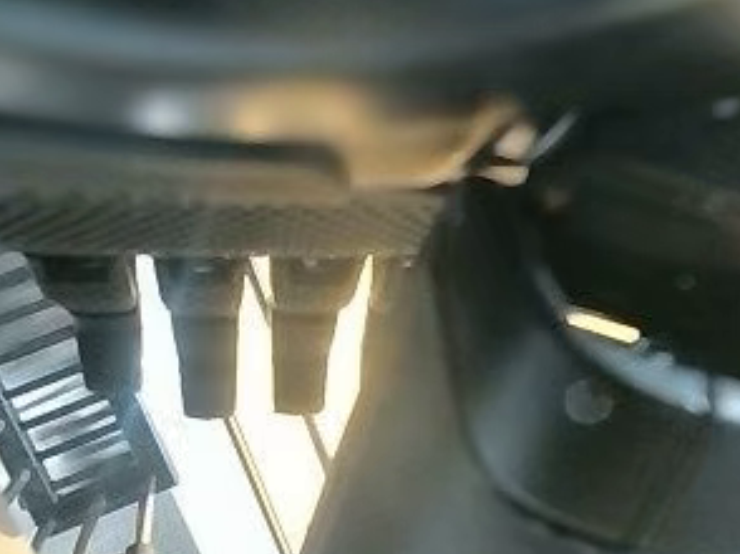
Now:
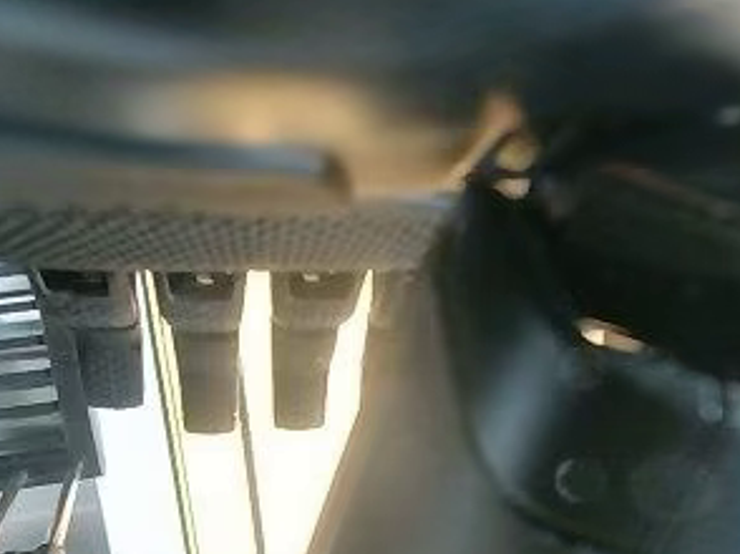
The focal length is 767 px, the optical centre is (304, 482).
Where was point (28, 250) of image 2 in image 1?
on the gripper
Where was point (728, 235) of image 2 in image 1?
on the gripper
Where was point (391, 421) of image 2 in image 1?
on the gripper
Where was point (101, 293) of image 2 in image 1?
on the gripper
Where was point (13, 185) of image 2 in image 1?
on the gripper
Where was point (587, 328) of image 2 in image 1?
on the gripper
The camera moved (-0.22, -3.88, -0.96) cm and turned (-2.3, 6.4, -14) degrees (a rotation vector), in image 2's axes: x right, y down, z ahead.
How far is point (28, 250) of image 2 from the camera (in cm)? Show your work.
Match in image 1: it moves with the camera, so can't triangulate
Estimated depth ≈ 7.7 cm
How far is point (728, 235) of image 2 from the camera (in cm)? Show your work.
Match in image 1: it moves with the camera, so can't triangulate
Estimated depth ≈ 5.6 cm
